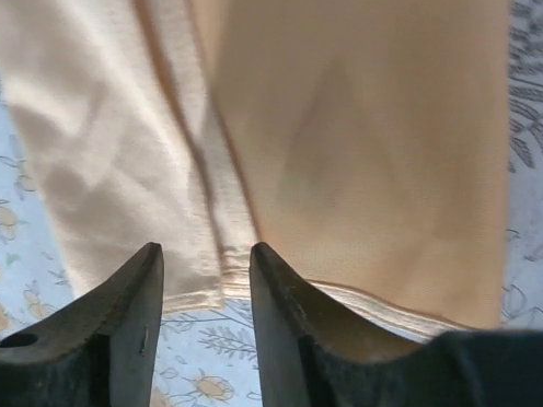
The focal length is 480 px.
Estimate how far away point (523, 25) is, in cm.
11.9
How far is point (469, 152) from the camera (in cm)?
13.7
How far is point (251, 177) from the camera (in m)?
0.167
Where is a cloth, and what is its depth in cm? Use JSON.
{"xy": [321, 148], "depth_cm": 15.2}
